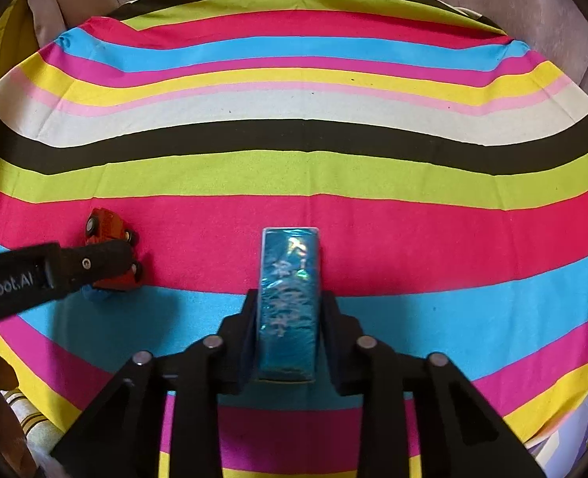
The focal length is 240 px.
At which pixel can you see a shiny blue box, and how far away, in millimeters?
(289, 299), 99 millimeters

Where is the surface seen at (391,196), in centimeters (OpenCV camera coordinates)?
(7.0, -3.0, 16.2)

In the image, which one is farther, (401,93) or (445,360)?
(401,93)

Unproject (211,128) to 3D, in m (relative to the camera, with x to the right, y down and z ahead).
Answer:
(-0.074, -0.100, 0.194)

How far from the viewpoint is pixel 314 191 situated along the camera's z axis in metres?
0.162

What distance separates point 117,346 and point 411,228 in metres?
0.208

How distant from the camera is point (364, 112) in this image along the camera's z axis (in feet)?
0.681

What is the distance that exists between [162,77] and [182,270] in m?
0.311

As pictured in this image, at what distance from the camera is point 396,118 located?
20.6 centimetres

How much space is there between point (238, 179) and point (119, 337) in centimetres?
13.6

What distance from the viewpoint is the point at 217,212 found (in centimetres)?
15.4

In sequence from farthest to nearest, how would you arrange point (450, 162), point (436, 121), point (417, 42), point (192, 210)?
1. point (417, 42)
2. point (436, 121)
3. point (450, 162)
4. point (192, 210)

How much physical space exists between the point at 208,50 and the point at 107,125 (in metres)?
0.201

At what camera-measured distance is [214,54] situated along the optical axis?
0.916 feet

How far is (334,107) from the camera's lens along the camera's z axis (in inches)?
8.24

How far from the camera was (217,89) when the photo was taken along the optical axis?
228 mm

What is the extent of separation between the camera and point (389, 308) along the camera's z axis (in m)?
0.127

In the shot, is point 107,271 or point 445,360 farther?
point 107,271

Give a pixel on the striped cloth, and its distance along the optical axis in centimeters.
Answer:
[287, 153], 17.8 centimeters
